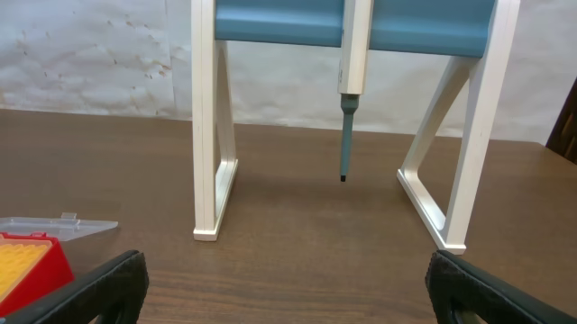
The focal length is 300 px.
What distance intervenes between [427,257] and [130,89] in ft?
2.012

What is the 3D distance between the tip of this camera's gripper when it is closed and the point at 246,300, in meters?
0.206

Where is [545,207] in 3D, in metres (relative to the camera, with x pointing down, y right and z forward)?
(0.064, 0.387, 0.438)

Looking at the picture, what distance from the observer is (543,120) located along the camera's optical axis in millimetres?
639

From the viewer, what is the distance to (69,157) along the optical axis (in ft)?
1.557

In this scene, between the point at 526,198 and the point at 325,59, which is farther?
the point at 325,59

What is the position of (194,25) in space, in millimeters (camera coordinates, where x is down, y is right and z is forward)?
(-128, -85, 270)

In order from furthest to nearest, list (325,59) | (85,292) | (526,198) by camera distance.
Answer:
1. (325,59)
2. (526,198)
3. (85,292)

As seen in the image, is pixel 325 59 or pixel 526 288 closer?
pixel 526 288

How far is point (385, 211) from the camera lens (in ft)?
1.331

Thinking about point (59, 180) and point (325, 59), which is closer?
point (59, 180)

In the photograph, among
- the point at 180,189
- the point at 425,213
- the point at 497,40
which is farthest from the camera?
the point at 180,189

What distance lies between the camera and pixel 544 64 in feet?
1.923

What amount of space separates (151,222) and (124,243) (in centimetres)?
3.9

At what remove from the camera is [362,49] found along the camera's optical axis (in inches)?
10.79

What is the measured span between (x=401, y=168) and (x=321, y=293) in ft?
0.880

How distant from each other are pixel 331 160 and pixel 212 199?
0.254 metres

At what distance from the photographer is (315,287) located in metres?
0.294

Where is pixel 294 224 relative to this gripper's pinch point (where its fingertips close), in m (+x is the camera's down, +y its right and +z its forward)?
(0.045, 0.009, 0.273)

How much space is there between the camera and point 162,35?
560mm

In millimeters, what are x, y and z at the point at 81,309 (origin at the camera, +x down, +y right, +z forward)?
(33, -47, 67)

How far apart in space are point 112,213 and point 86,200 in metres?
0.052

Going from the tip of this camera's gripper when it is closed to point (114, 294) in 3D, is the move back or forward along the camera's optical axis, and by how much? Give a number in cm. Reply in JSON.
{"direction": "back", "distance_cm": 2.1}

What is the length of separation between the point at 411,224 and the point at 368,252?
86 millimetres

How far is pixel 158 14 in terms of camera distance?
543 millimetres

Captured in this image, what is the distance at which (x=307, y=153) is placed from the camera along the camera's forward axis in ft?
1.764

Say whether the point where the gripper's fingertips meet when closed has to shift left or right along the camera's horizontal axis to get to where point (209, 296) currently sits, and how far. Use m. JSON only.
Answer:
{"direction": "left", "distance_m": 0.073}
